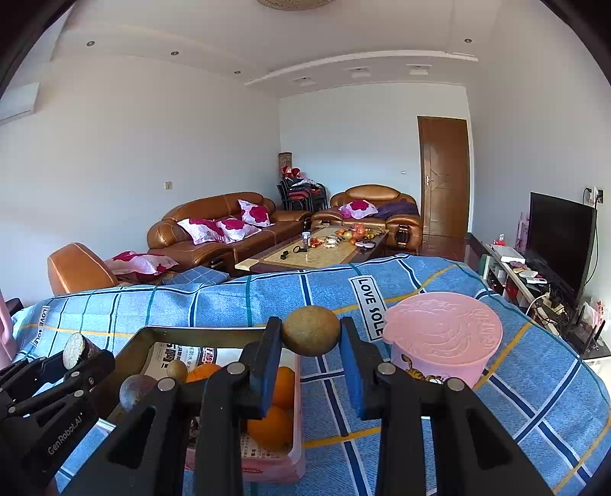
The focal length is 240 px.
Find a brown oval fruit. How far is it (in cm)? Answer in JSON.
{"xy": [310, 329], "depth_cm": 10.6}
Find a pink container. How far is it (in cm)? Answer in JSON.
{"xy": [442, 336], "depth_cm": 15.0}
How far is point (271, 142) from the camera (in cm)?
394.4
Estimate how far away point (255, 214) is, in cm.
298.4
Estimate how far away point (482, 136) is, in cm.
243.5
